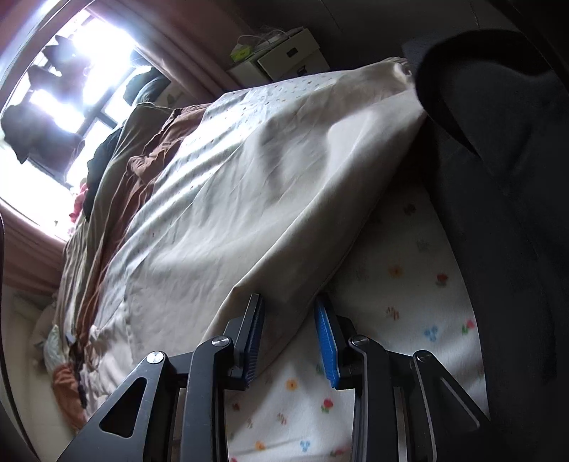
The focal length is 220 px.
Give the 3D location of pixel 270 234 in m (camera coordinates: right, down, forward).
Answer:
(-0.011, -0.008, 0.160)

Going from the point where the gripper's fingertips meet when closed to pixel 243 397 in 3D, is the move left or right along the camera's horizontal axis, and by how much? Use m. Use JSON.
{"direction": "left", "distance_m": 0.031}

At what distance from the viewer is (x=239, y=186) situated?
21.1 cm

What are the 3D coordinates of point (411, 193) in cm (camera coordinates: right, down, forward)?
(7.9, -3.3, 12.1)

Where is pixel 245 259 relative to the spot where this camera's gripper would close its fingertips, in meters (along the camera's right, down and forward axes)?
(-0.033, -0.026, 0.039)

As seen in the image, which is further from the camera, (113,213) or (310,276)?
(113,213)

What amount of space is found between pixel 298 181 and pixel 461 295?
0.139 m

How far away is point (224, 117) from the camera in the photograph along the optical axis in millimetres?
367

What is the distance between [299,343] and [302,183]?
0.375ft

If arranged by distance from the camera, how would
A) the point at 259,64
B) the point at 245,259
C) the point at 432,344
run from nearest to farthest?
the point at 432,344 → the point at 245,259 → the point at 259,64

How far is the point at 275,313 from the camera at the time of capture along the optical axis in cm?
11.2

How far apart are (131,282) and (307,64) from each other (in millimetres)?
1261

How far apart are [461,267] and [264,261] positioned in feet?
0.340

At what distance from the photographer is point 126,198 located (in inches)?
21.63

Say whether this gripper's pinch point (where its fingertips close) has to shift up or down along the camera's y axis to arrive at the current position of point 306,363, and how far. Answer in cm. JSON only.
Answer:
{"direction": "down", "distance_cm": 3.2}

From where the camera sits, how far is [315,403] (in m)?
0.100

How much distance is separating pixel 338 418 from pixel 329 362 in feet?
0.176

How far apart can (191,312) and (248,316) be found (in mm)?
136

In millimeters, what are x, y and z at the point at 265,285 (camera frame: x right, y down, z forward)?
(-11, 21, 111)

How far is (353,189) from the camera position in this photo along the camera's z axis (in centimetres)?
10.4

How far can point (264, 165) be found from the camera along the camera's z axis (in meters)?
0.198

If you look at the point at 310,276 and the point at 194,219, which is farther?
the point at 194,219

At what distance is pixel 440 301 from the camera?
0.089 meters

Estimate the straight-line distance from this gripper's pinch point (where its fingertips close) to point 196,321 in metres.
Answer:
0.111

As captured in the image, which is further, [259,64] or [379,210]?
[259,64]

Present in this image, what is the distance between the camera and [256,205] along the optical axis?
186mm

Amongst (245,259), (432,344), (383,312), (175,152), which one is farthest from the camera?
(175,152)
